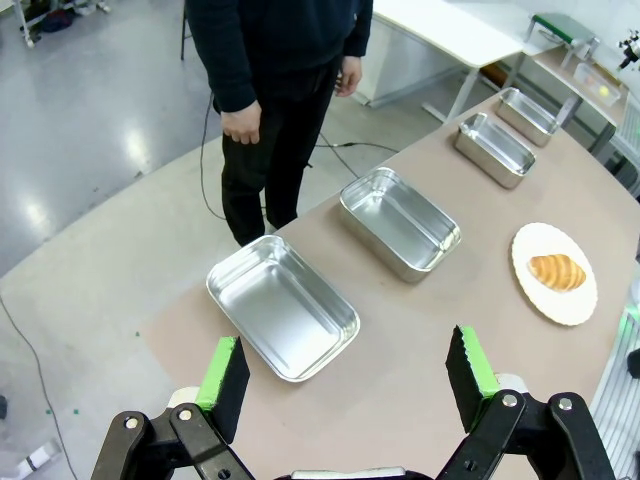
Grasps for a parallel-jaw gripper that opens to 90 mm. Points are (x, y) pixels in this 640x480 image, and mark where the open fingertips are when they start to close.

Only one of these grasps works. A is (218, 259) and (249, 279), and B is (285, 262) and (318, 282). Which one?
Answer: A

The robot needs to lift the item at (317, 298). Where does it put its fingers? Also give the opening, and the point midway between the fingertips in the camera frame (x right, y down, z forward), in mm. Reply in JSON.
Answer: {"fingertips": [[286, 283], [313, 259]], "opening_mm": 55, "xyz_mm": [-28, 36, 504]}

